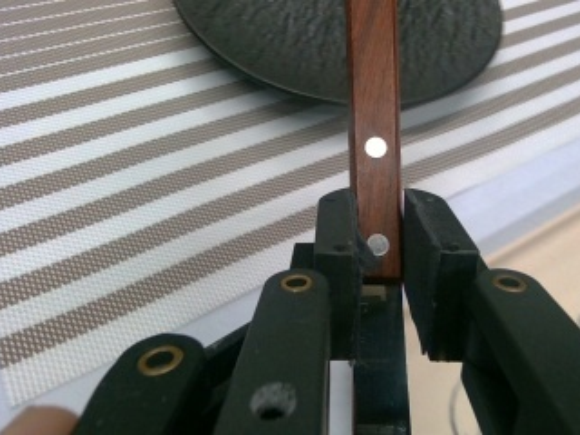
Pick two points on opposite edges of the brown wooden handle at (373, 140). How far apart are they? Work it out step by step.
Real size ~ 1.2 cm
Edge pixels: (351, 141), (398, 140)
Apparent size = sqrt((398 - 351)**2 + (141 - 140)**2) = 47 px
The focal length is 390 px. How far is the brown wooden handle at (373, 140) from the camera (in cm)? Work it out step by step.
Distance = focal length * real size / apparent size = 390 * 1.2 / 47 = 10.0 cm
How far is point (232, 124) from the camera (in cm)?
21.0
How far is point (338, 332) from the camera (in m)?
0.078
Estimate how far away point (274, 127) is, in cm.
21.3
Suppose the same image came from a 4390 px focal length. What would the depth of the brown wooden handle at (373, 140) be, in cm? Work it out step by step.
Distance = focal length * real size / apparent size = 4390 * 1.2 / 47 = 112.1 cm
